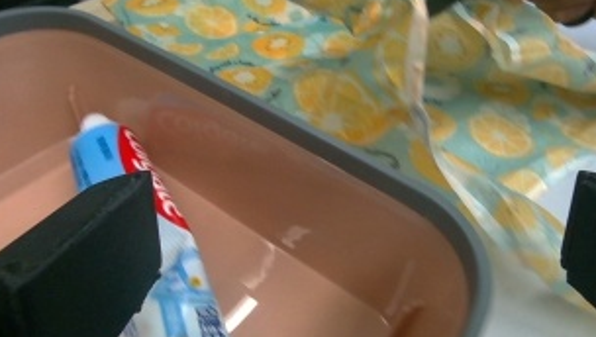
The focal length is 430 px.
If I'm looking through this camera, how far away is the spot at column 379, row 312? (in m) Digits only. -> 0.212
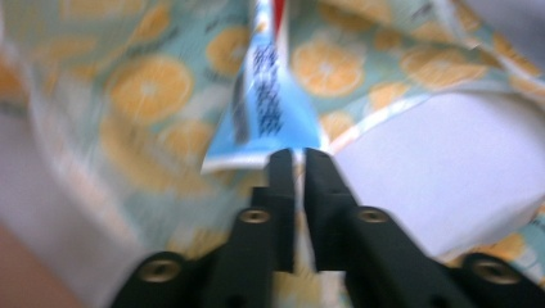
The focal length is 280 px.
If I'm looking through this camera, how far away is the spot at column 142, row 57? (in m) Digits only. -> 0.175
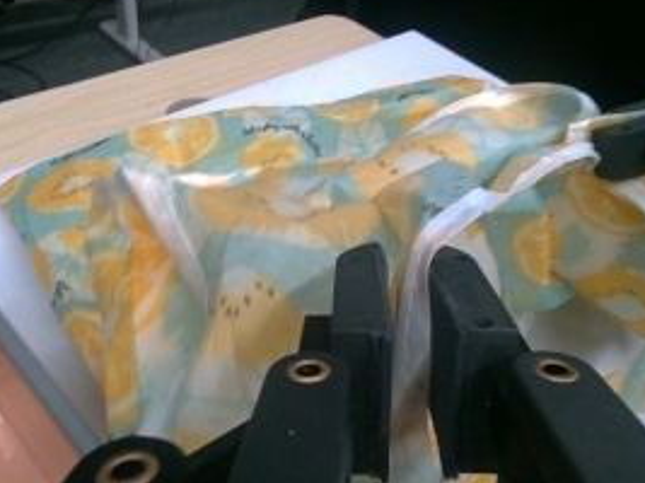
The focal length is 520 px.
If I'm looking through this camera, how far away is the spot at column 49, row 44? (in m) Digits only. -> 1.657
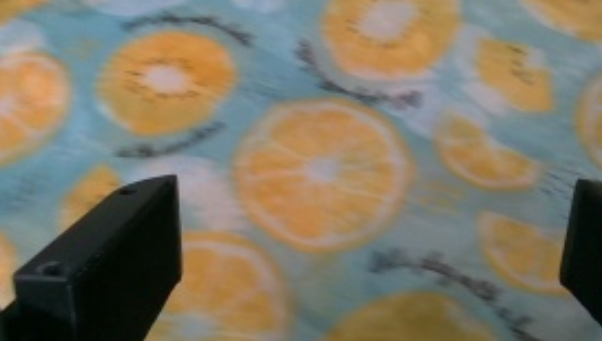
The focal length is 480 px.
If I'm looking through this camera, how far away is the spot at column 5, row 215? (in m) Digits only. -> 0.148
